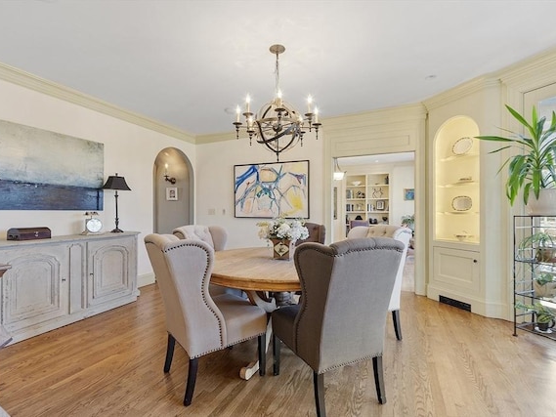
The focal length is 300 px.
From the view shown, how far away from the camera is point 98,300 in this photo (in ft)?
10.7

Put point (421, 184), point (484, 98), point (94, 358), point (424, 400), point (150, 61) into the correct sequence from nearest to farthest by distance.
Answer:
1. point (424, 400)
2. point (94, 358)
3. point (150, 61)
4. point (484, 98)
5. point (421, 184)

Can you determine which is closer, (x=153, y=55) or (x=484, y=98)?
(x=153, y=55)

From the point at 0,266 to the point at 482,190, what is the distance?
3.80 m

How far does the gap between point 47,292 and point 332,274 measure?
2.82 metres

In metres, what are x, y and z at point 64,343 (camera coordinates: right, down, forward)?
(-1.83, 1.16, 2.58)

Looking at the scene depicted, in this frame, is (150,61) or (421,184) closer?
(150,61)

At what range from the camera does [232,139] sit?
202 inches

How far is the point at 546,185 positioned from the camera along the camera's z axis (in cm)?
272

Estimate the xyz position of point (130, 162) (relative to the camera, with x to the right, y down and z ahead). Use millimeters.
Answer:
(-2048, -638, 4162)

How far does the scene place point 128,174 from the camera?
4.12 m

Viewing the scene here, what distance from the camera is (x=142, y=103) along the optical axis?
149 inches

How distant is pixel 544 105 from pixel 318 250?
2.97m

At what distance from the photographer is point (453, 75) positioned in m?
3.13

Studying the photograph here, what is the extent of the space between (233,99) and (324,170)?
1689 millimetres

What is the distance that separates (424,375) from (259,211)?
3.31m

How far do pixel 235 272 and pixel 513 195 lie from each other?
8.20ft

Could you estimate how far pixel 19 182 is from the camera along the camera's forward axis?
2937 mm

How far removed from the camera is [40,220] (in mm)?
3140

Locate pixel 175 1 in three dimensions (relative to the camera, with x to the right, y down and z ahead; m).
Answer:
(-0.67, -1.35, 1.96)

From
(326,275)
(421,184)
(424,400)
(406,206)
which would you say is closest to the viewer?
(326,275)

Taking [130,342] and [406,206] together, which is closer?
[130,342]

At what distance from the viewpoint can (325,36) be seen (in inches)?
92.6
